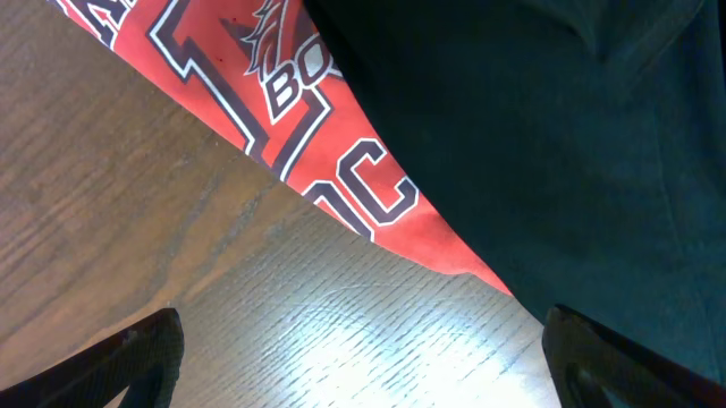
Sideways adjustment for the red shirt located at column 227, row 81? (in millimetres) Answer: Roughly 72 mm left.
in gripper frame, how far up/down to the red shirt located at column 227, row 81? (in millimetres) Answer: Move 49 mm up.
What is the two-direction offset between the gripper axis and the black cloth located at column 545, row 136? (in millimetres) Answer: Move 101 mm right and 20 mm up.
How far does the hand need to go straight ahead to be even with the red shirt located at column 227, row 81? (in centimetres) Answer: Looks like 13.4 cm.
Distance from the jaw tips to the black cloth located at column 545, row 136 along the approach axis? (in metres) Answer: Estimated 0.127 m.
